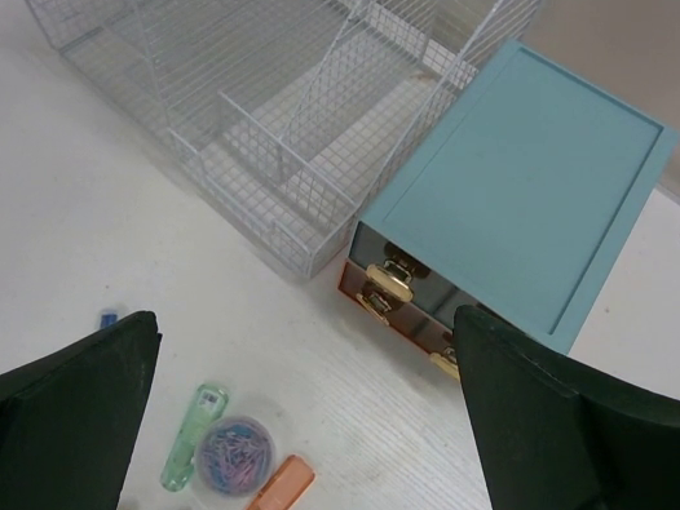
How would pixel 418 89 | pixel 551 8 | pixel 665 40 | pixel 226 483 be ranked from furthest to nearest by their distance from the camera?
pixel 418 89 → pixel 551 8 → pixel 665 40 → pixel 226 483

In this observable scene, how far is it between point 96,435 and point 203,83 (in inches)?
20.89

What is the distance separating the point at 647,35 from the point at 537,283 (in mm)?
321

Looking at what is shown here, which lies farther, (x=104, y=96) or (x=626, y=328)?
(x=104, y=96)

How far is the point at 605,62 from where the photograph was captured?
1.785 feet

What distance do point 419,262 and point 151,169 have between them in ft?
1.037

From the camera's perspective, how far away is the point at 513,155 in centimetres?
39.2

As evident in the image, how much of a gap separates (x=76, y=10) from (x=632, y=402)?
0.707 meters

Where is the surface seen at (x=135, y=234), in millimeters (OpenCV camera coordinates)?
(-199, -20, 489)

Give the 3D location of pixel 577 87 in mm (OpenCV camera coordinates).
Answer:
(198, -140, 429)

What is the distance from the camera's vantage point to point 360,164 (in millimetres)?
549

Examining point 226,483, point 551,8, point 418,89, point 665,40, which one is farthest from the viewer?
point 418,89

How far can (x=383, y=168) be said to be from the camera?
0.539 m

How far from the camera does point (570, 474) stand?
8.1cm

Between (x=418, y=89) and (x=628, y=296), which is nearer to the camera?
(x=628, y=296)

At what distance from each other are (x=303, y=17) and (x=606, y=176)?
16.47 inches

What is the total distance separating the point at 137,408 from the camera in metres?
0.130

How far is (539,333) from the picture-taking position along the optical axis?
333 mm

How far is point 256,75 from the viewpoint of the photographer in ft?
1.921

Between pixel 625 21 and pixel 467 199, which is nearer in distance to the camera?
pixel 467 199

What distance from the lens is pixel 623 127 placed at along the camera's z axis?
41.5 centimetres

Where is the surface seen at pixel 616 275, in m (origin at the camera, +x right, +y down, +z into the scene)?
(0.281, 0.021, 0.528)
